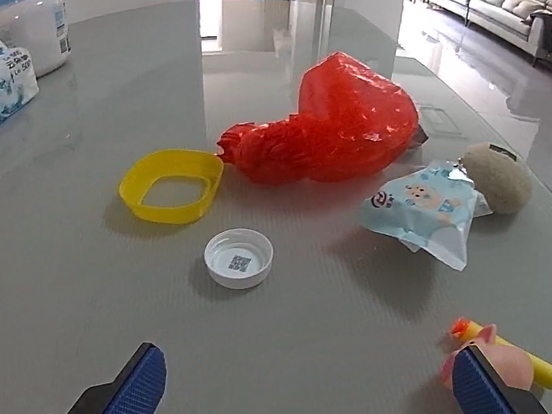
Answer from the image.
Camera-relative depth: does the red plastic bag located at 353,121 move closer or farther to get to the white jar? farther
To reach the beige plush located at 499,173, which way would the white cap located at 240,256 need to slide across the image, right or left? right
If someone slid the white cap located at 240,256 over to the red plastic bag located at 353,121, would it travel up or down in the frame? up
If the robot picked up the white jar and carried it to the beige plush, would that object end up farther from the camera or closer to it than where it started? closer
